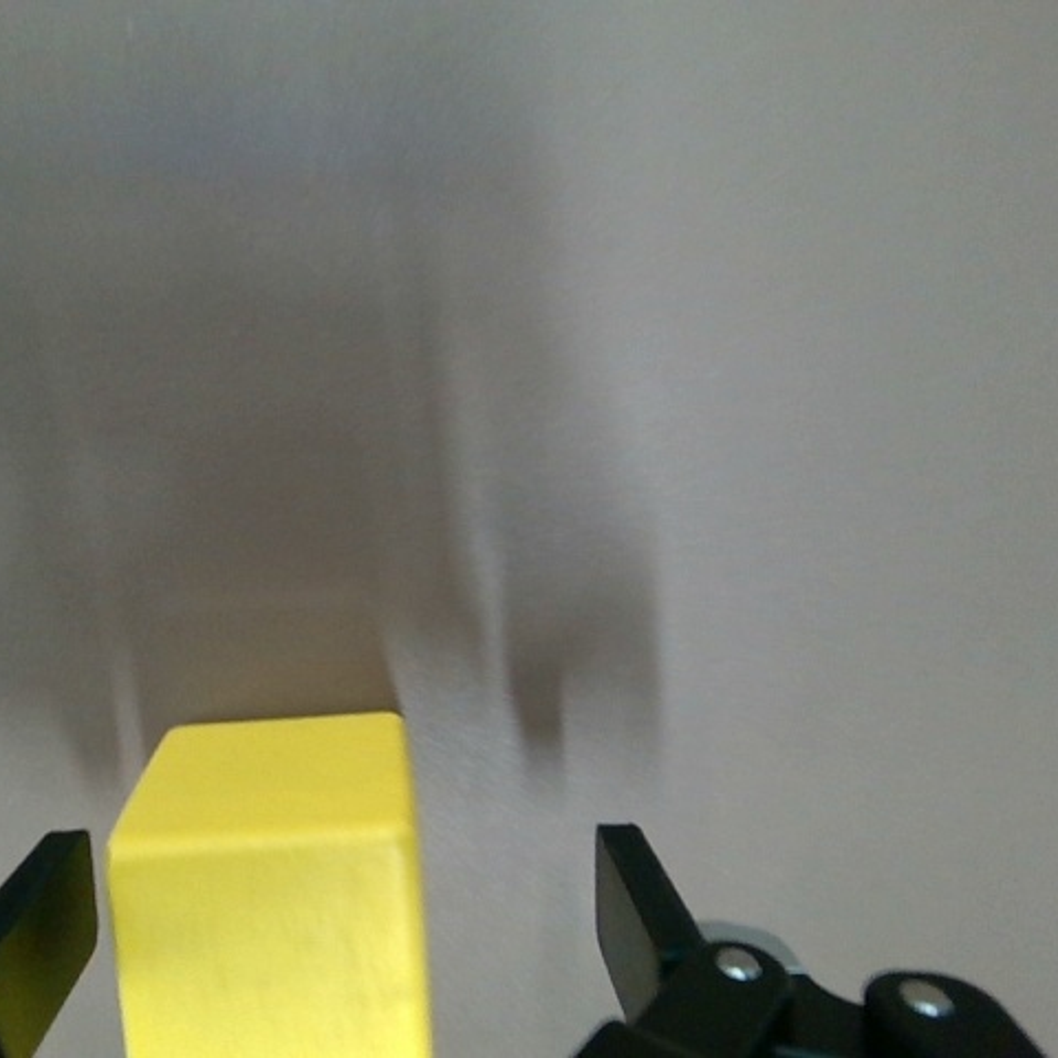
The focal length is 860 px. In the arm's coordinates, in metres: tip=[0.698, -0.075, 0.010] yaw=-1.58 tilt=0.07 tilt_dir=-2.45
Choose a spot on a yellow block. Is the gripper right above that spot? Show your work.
Yellow block: pixel (270, 884)
Spot straight below the gripper: (346, 842)
Error right in the image ~ -0.010 m
Error up in the image ~ 0.017 m (measured parallel to the ground, though from here the point appears below the landing spot)
Image right, in the arm's axes = (cos(yaw), sin(yaw)) = (cos(-1.58), sin(-1.58)) = (-0.009, -1.000)
Image up, in the arm's axes = (-sin(yaw), cos(yaw)) = (1.000, -0.009)
Move = error right * image right + error up * image up = -0.010 * (-0.009, -1.000) + 0.017 * (1.000, -0.009) = (0.017, 0.010) m
New position = tip + move = (0.698, -0.075) + (0.017, 0.010) = (0.715, -0.065) m
Length of the move = sqrt(0.017**2 + 0.010**2) = 0.01972 m
Lined up (within 0.02 m)? 0.01972 < 0.02, so yes
